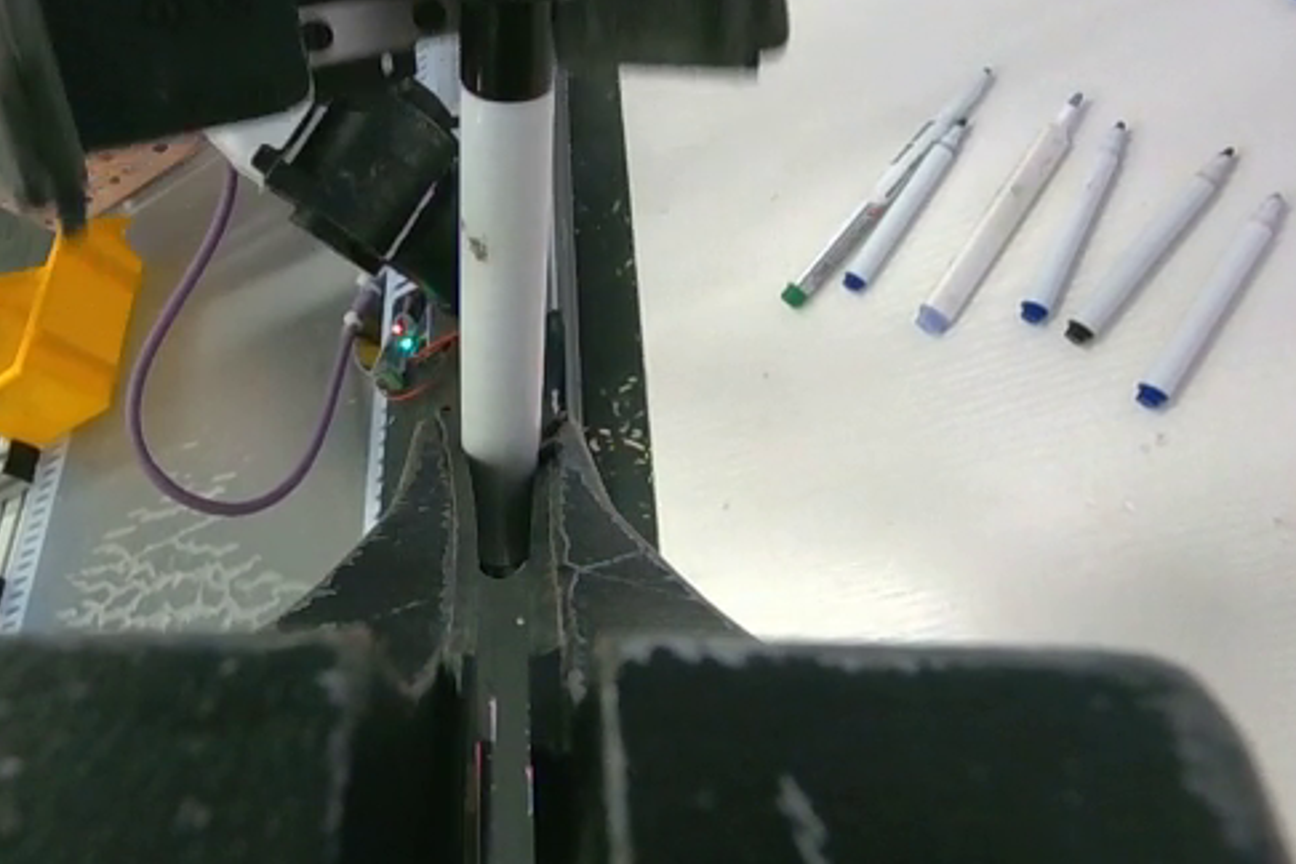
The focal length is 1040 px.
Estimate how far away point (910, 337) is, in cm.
41.0
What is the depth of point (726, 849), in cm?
3.1
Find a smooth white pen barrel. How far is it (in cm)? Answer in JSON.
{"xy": [1252, 246], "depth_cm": 34.3}
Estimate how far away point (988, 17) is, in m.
0.456
